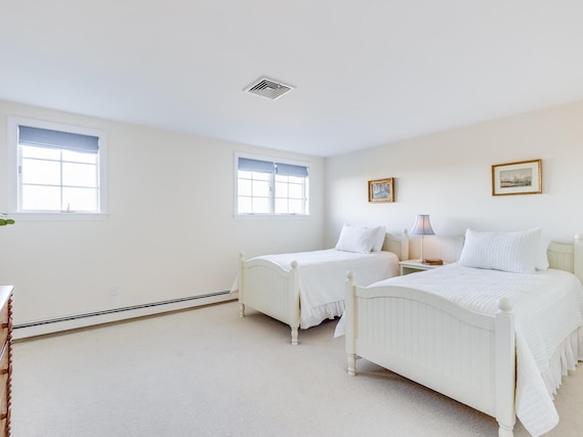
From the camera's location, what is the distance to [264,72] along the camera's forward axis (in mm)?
2226

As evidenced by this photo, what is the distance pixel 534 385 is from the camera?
1509 mm

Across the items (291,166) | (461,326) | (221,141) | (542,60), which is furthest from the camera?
(291,166)

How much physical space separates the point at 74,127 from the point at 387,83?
3039mm

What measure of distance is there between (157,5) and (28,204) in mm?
2469

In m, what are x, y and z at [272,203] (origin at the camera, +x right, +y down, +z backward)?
(-0.31, -0.24, -4.70)

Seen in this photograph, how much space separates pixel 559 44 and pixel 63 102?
382cm

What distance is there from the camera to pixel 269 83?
2397 millimetres

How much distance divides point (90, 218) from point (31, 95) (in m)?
1.22

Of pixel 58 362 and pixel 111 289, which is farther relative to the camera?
pixel 111 289

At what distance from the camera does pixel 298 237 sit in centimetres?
496

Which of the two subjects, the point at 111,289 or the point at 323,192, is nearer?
the point at 111,289

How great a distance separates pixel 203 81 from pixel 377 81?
1361mm

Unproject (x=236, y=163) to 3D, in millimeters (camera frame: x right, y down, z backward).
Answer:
(-777, -773, -4222)

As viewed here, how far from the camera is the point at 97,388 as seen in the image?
2.02 meters

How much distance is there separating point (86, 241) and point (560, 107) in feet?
15.9

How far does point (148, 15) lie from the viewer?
1.58 m

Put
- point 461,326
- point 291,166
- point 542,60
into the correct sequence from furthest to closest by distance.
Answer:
point 291,166 > point 542,60 > point 461,326

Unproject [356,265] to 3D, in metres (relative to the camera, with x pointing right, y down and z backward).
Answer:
(0.73, 0.54, -3.50)

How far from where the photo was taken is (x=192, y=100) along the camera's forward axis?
107 inches

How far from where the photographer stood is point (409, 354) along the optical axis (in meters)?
1.98

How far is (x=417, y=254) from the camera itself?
411 centimetres

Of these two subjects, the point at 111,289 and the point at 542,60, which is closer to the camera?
the point at 542,60
